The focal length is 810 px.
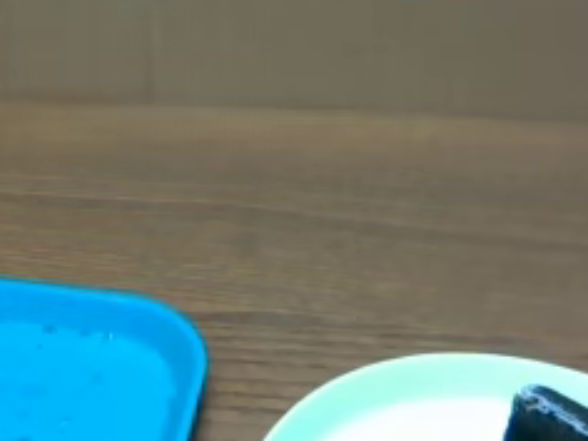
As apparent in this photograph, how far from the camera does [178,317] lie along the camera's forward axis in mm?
387

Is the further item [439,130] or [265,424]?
[439,130]

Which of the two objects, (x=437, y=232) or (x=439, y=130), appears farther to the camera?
(x=439, y=130)

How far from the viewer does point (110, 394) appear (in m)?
0.360

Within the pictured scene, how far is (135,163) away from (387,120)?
0.193 m

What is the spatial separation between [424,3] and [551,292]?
0.799 ft

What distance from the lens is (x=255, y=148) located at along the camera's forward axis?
58.5 centimetres

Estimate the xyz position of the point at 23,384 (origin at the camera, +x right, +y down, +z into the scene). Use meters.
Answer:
(-0.123, 0.076, 0.361)

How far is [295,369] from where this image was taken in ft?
1.276

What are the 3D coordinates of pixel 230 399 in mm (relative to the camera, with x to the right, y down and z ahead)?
(-30, 79, 370)

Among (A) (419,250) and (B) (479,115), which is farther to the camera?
(B) (479,115)

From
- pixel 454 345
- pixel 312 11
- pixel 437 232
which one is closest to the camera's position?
pixel 454 345

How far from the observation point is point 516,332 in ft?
1.391

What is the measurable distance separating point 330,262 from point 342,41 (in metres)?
0.219

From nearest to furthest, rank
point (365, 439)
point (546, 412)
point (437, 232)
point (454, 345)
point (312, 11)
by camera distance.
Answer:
point (546, 412)
point (365, 439)
point (454, 345)
point (437, 232)
point (312, 11)

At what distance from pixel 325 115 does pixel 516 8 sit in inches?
5.97

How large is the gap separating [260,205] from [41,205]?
5.51 inches

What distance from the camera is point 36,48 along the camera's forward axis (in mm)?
635

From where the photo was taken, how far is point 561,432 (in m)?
0.094

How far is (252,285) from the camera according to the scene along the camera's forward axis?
0.443 metres

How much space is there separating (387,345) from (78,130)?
0.309m

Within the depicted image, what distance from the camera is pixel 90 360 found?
1.241 ft

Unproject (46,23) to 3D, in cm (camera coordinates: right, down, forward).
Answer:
(-19.9, -15.9, 62.3)
